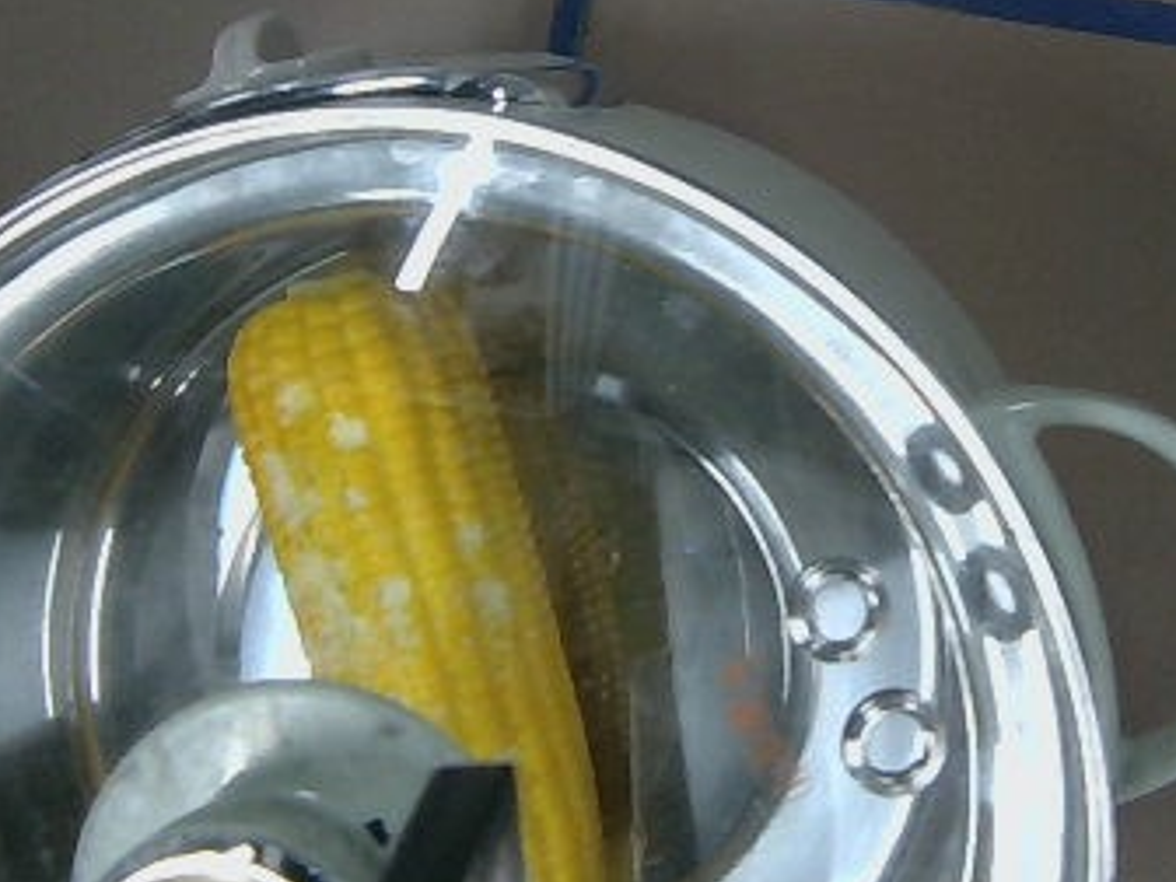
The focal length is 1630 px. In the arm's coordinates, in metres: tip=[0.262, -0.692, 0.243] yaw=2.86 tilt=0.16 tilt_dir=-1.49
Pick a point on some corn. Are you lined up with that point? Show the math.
Corn: pixel (372, 428)
Going straight down, the gripper lands at: (947, 585)
Gap right in the picture ≈ -0.109 m
Gap up in the picture ≈ 0.025 m
Picture right, in the arm's axes = (cos(yaw), sin(yaw)) = (cos(2.86), sin(2.86)) = (-0.961, 0.278)
Picture up, in the arm's axes = (-sin(yaw), cos(yaw)) = (-0.278, -0.961)
Move = gap right × picture right + gap up × picture up = -0.109 × (-0.961, 0.278) + 0.025 × (-0.278, -0.961) = (0.098, -0.054) m
New position = tip + move = (0.262, -0.692) + (0.098, -0.054) = (0.360, -0.746) m
Length of the move = √(0.098² + (-0.054)²) = 0.112 m
Lined up (within 0.02 m)? 0.112 ≥ 0.02, so no
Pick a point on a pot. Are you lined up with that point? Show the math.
Pot: pixel (5, 582)
Going straight down, the gripper lands at: (947, 585)
Gap right in the picture ≈ -0.189 m
Gap up in the picture ≈ -0.006 m
Picture right, in the arm's axes = (cos(yaw), sin(yaw)) = (cos(2.86), sin(2.86)) = (-0.961, 0.278)
Picture up, in the arm's axes = (-sin(yaw), cos(yaw)) = (-0.278, -0.961)
Move = gap right × picture right + gap up × picture up = -0.189 × (-0.961, 0.278) + (-0.006) × (-0.278, -0.961) = (0.183, -0.047) m
New position = tip + move = (0.262, -0.692) + (0.183, -0.047) = (0.445, -0.739) m
Length of the move = √(0.183² + (-0.047)²) = 0.189 m
Lined up (within 0.02 m)? 0.189 ≥ 0.02, so no
